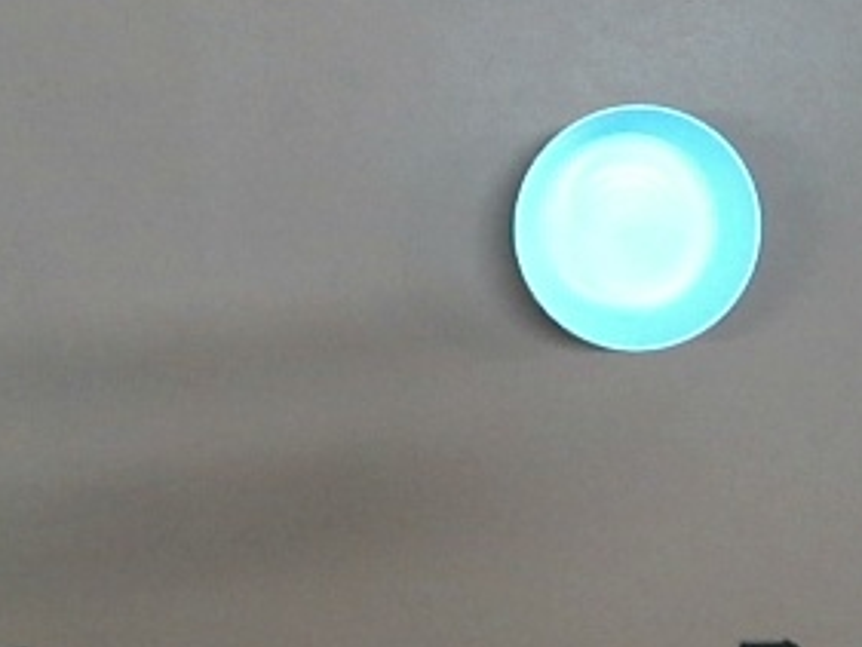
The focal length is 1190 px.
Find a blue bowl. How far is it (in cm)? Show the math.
Pixel: (636, 234)
Opposite edges: (510, 228), (762, 228)
Size in the image = 762 - 510 = 252 px
Physical size ≈ 12.7 cm
Distance = focal length · physical size / size in the image = 1190 · 12.7 / 252 = 60.0 cm
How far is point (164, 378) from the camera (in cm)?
63.5
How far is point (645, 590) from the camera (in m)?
0.636
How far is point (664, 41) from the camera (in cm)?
61.5
